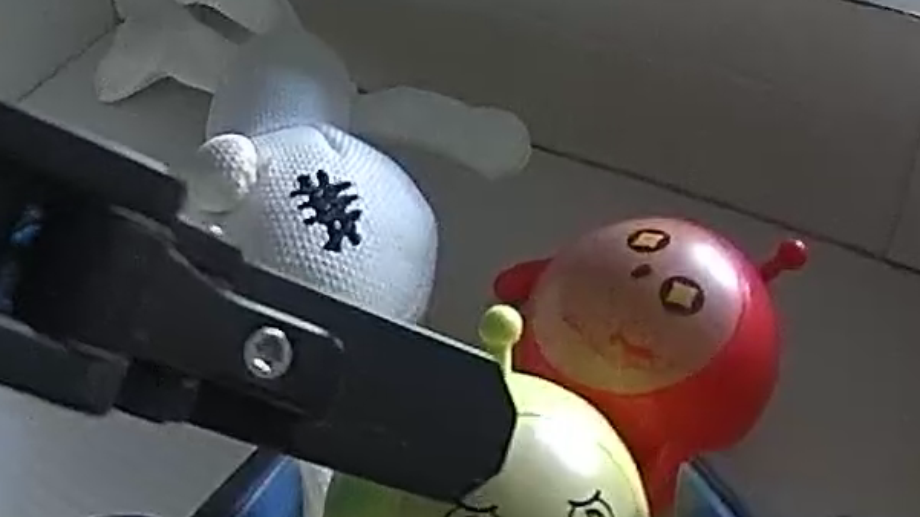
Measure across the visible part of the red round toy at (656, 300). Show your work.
Actual size: about 4.5 cm
Endpoints: (593, 230), (760, 417)
Size in the image = sqrt((760 - 593)^2 + (417 - 230)^2) = 251 px
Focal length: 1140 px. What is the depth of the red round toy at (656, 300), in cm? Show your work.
Depth = focal length * actual size / size in the image = 1140 * 4.5 / 251 = 20.4 cm
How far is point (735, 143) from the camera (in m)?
0.263
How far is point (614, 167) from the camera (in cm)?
28.5
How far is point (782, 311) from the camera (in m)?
0.253
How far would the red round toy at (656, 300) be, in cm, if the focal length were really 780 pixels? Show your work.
Depth = focal length * actual size / size in the image = 780 * 4.5 / 251 = 14.0 cm
